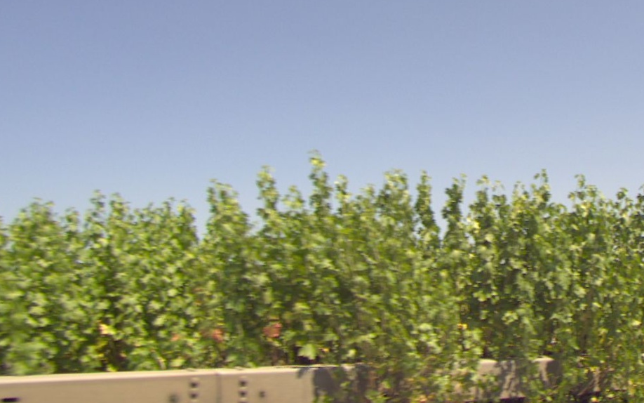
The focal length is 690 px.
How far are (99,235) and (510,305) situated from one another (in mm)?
2183

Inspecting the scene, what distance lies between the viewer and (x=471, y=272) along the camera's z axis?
3.29m

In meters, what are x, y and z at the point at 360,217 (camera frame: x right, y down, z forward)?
(0.19, 0.07, 3.31)

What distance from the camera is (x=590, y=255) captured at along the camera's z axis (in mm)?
3008

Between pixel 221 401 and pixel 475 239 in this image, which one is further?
pixel 475 239

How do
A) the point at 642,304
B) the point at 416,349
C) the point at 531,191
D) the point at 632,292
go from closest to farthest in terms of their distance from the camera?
the point at 416,349, the point at 642,304, the point at 632,292, the point at 531,191

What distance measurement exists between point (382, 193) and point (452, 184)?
1.12ft

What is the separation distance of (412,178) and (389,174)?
0.20m

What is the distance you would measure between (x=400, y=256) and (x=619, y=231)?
1.36m

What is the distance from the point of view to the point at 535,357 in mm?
3027

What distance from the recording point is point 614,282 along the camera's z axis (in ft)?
10.6

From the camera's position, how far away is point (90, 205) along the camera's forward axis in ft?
13.8

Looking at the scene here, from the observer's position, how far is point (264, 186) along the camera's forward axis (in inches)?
125

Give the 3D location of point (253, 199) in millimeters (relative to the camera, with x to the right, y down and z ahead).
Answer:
(-275, -5, 3047)

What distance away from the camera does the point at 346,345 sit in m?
2.82

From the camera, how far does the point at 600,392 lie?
3120 millimetres

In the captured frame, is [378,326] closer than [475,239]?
Yes

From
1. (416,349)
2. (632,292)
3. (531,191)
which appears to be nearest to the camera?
(416,349)

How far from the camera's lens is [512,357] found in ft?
10.3

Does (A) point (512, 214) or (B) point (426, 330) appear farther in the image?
(A) point (512, 214)

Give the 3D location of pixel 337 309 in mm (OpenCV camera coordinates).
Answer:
(61, 406, 2750)

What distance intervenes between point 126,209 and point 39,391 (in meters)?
2.11

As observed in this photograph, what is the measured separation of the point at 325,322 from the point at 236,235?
498 mm
